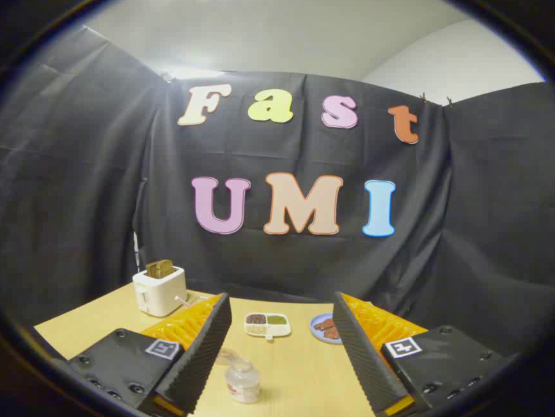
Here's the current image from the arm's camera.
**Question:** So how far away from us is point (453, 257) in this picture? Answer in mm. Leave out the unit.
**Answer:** 708

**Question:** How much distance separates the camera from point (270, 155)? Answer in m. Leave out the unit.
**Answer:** 0.956

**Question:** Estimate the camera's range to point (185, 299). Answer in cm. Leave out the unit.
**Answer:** 70.1

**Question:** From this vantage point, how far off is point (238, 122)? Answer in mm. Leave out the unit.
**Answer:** 984

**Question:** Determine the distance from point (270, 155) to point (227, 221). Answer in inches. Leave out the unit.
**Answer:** 16.0

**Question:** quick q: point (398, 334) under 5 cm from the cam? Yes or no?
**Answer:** No.

